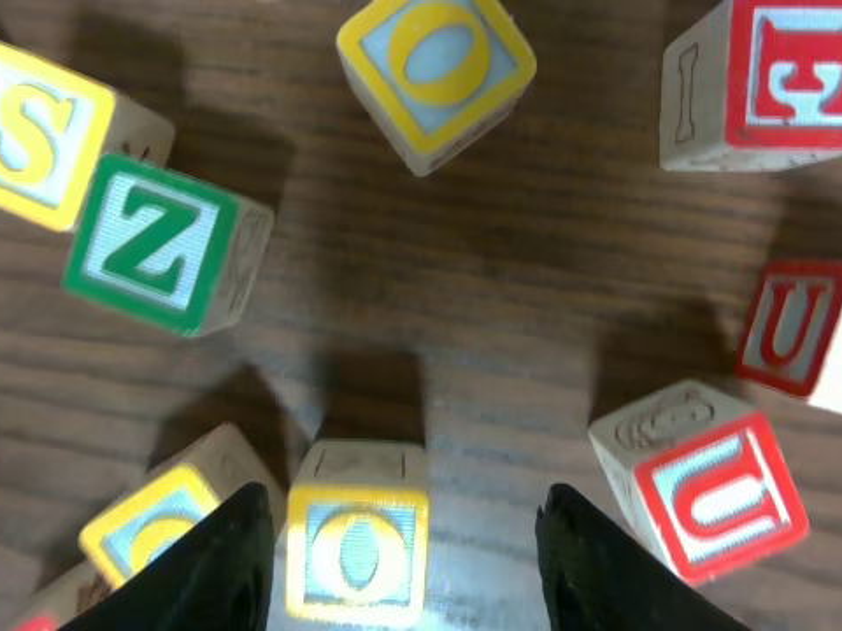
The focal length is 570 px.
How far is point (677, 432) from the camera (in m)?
0.121
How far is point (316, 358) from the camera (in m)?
0.146
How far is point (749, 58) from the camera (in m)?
0.109
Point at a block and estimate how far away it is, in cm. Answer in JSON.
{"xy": [35, 121], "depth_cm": 11.1}
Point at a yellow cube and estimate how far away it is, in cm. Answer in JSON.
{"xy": [358, 502], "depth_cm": 11.8}
